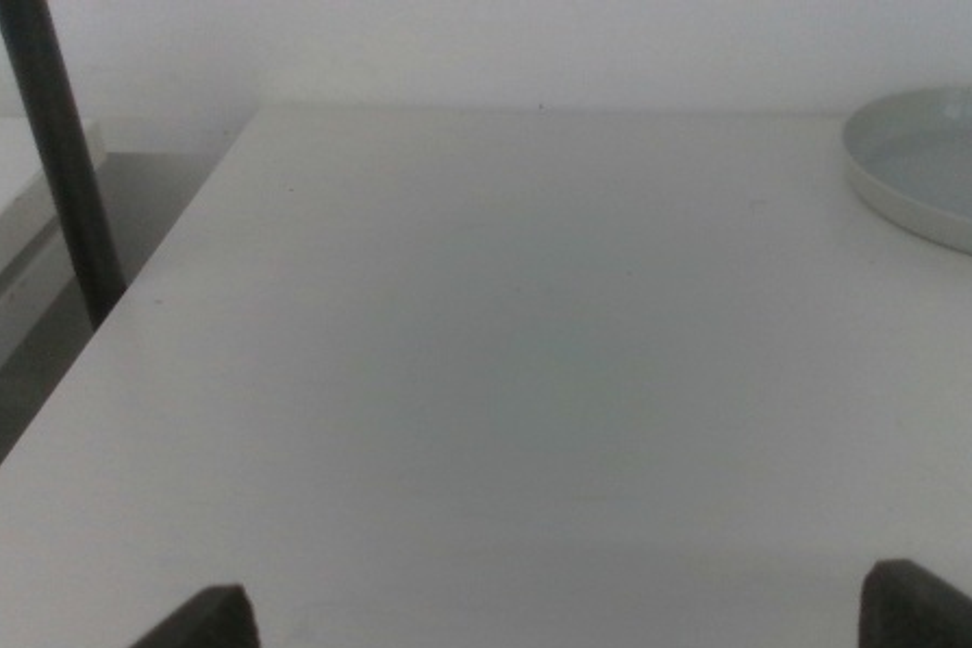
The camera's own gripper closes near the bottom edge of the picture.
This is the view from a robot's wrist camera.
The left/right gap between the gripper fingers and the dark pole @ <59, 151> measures 19 centimeters left.
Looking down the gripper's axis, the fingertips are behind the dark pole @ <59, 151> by 30 centimeters.
